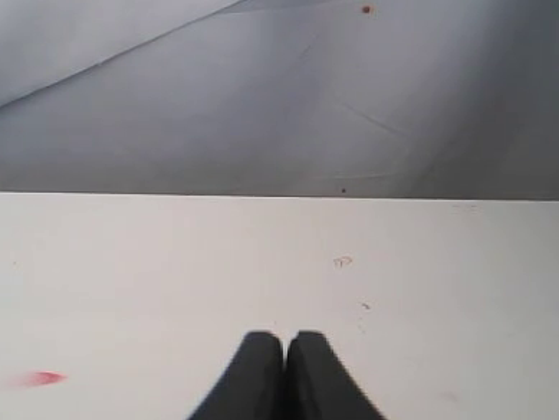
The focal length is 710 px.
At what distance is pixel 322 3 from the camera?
0.917 meters

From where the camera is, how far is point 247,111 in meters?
0.977

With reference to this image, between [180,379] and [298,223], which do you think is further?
[298,223]

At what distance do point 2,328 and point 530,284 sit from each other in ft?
1.307

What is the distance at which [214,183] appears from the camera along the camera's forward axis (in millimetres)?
1025

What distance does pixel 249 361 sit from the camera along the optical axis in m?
0.103

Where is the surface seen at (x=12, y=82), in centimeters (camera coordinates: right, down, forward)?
(-35.3, -16.8, 94.1)

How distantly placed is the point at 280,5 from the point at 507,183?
0.413 meters

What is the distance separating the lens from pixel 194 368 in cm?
45.8

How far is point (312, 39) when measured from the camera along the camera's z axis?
936mm

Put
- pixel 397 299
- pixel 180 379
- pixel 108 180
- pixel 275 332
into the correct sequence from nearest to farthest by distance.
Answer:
pixel 180 379 → pixel 275 332 → pixel 397 299 → pixel 108 180

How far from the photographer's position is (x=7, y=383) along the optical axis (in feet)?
1.451

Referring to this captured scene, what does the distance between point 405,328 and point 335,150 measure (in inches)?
20.99

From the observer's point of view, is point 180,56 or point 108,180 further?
point 108,180

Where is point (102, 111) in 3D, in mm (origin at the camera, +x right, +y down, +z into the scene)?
(-241, -134, 969)

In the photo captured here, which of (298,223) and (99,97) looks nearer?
(298,223)

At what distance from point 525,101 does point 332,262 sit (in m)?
0.516

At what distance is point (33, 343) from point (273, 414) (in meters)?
0.430

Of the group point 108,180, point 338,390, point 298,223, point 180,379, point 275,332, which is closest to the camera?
point 338,390

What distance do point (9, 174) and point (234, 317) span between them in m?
0.625

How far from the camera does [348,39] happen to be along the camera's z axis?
938mm

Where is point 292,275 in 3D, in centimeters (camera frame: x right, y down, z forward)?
(1.0, 5.3, 56.8)

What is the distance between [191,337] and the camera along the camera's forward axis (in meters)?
0.489
